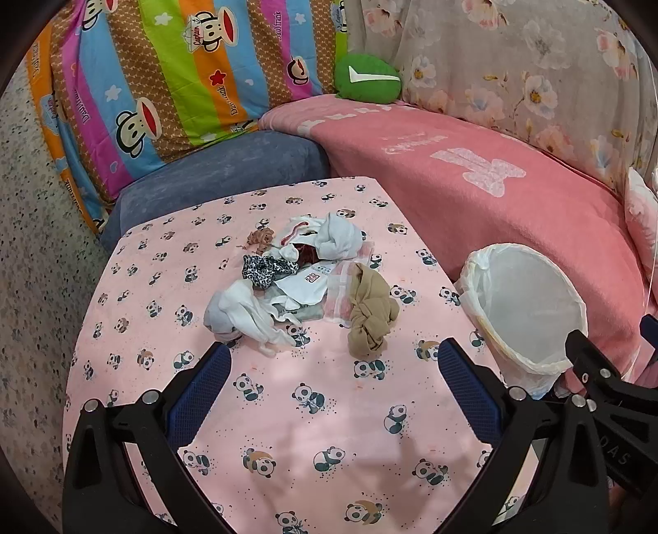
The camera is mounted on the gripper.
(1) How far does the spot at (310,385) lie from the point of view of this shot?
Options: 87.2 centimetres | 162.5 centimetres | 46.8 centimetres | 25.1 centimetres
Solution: 25.1 centimetres
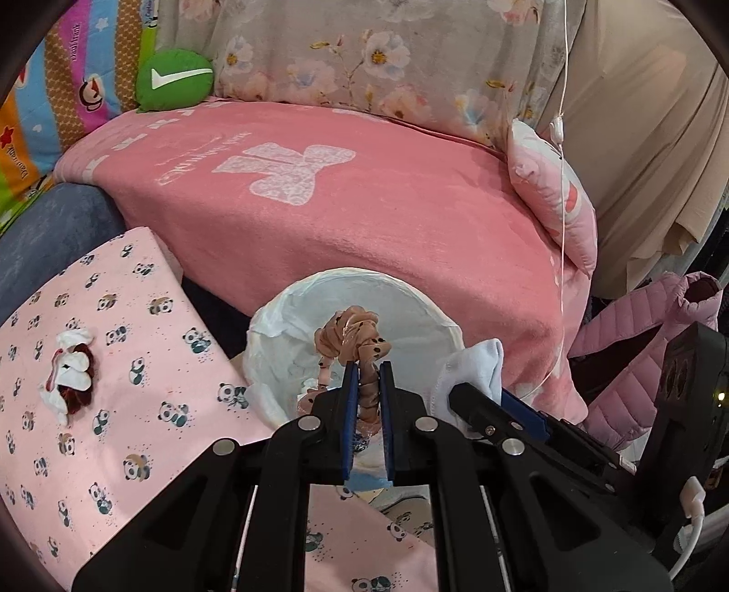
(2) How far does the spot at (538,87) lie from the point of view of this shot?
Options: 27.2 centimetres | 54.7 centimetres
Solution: 54.7 centimetres
